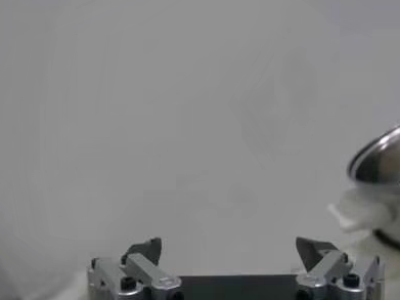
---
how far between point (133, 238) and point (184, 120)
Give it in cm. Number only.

27.2

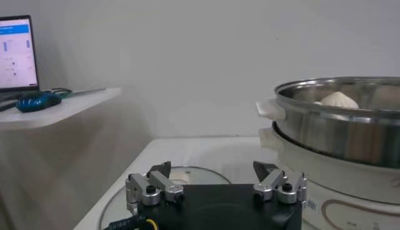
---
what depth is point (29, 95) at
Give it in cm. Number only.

43.8

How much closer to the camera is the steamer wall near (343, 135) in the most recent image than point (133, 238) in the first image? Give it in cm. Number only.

44.2

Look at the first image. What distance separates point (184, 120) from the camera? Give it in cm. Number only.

67.7

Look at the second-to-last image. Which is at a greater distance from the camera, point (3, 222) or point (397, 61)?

point (3, 222)

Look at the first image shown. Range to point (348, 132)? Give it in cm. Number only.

64.8

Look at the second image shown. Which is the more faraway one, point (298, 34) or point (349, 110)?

point (298, 34)

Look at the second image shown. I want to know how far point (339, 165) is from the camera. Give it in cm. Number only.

28.0

